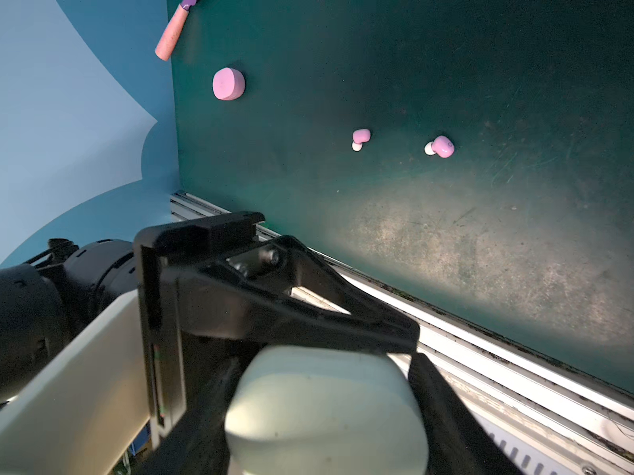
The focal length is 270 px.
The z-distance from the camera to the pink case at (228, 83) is 40 centimeters.
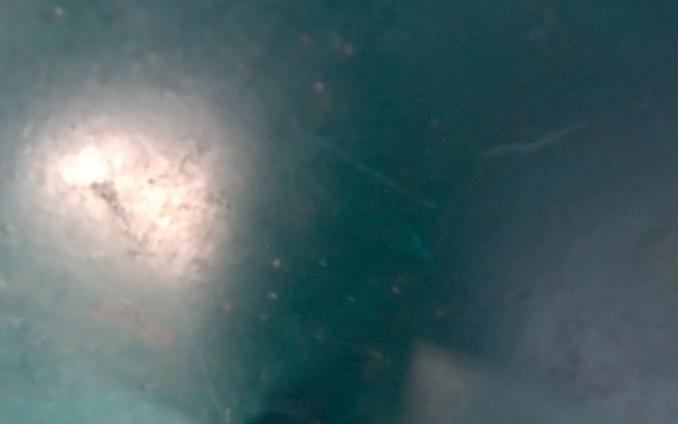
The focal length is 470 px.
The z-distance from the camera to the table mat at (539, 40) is 7 centimeters.
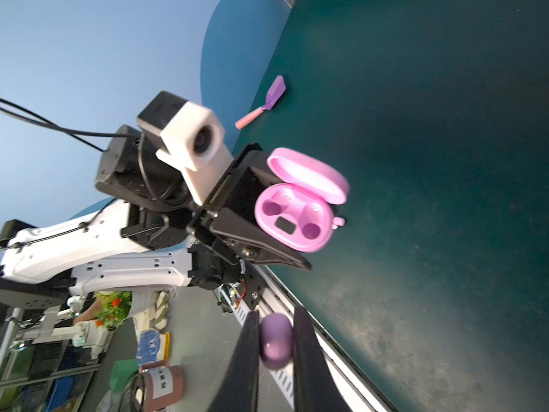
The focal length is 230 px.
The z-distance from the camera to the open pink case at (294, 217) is 15 centimeters.
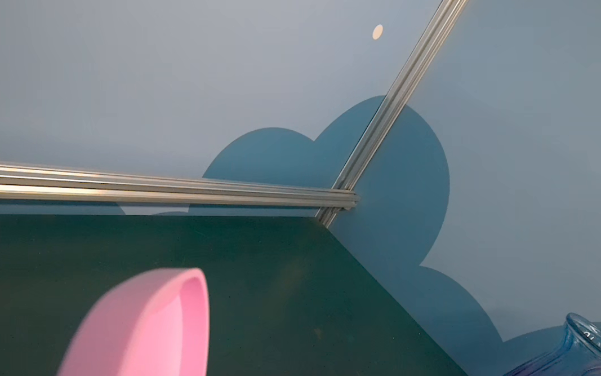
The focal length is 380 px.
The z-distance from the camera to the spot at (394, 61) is 84 centimeters.
